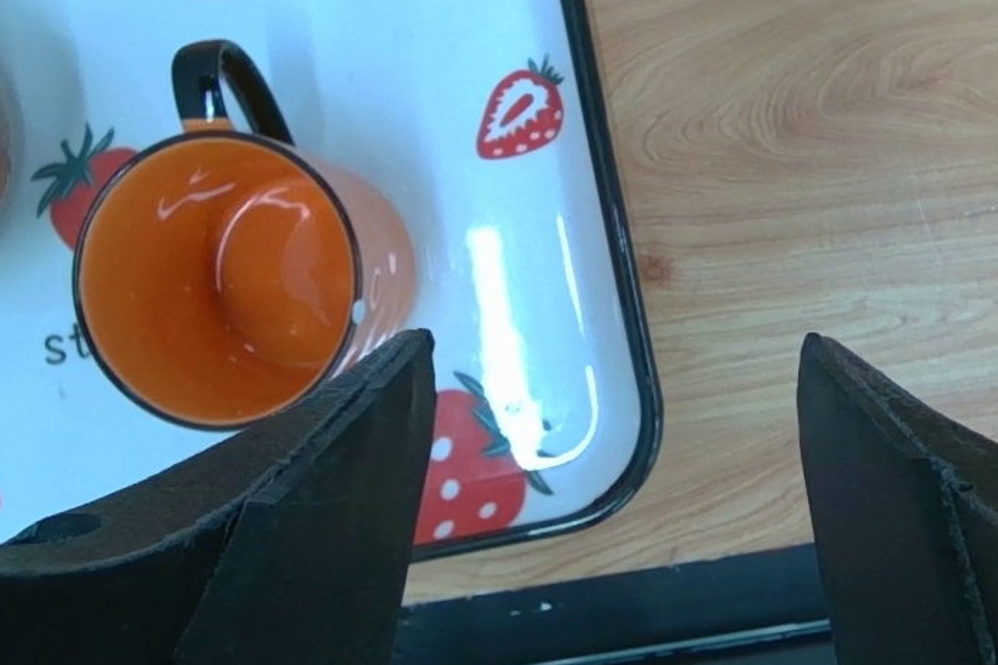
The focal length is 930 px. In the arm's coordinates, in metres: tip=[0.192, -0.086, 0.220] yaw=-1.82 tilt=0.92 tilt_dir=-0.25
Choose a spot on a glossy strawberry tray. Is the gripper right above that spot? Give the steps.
Glossy strawberry tray: pixel (570, 257)
Where the gripper would land: (621, 316)
Error right in the image ≈ -0.019 m
Error up in the image ≈ 0.022 m
Image right, in the arm's axes = (cos(yaw), sin(yaw)) = (cos(-1.82), sin(-1.82)) = (-0.247, -0.969)
Image up, in the arm's axes = (-sin(yaw), cos(yaw)) = (0.969, -0.247)
Move = error right × image right + error up × image up = -0.019 × (-0.247, -0.969) + 0.022 × (0.969, -0.247) = (0.026, 0.013) m
Goal = tip + move = (0.192, -0.086) + (0.026, 0.013) = (0.218, -0.073) m
Distance to move = √(0.026² + 0.013²) = 0.029 m
Lined up (within 0.02 m)? 0.029 ≥ 0.02, so no
